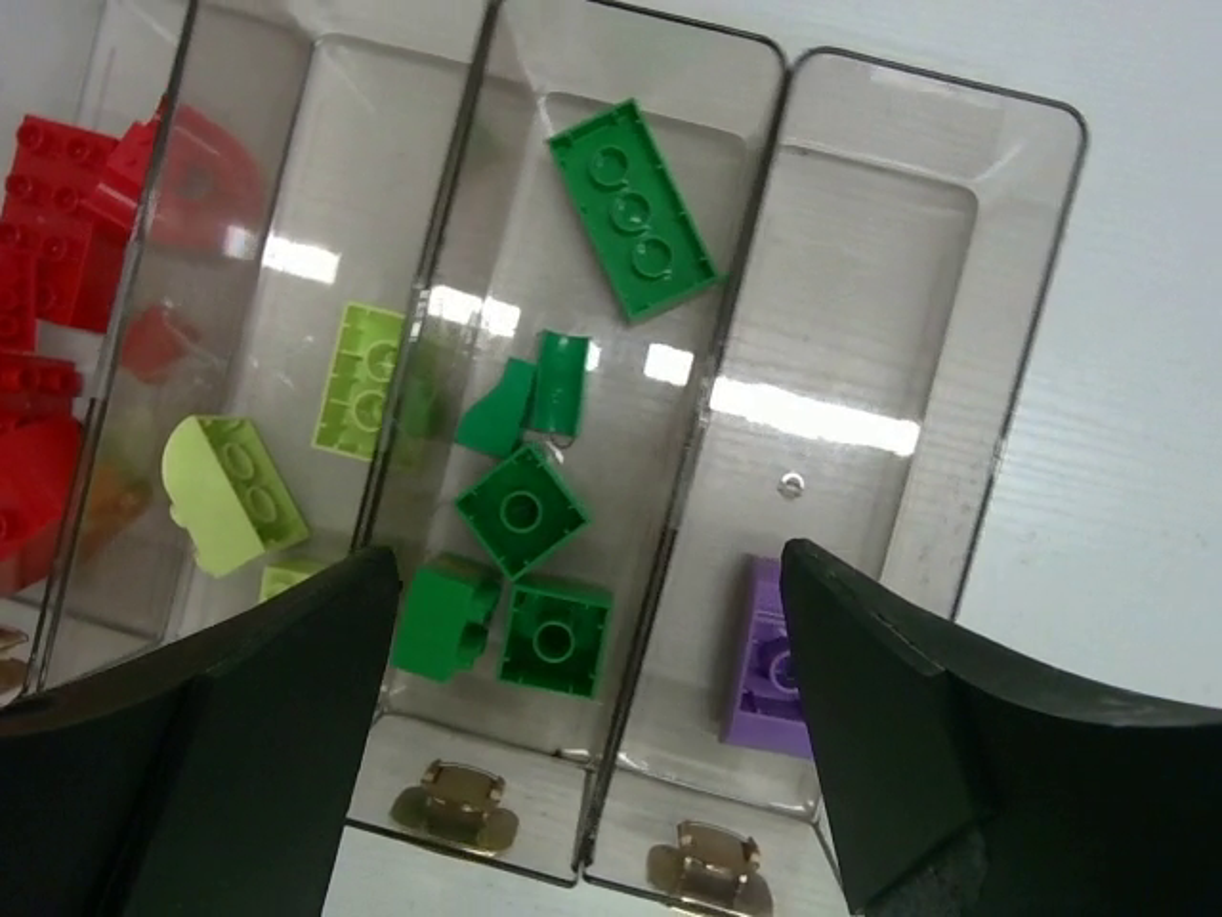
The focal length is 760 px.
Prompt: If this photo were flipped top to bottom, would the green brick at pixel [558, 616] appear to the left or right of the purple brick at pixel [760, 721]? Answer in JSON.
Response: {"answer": "left"}

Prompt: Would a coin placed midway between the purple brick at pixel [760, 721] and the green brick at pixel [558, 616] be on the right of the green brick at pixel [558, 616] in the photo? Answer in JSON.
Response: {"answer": "yes"}

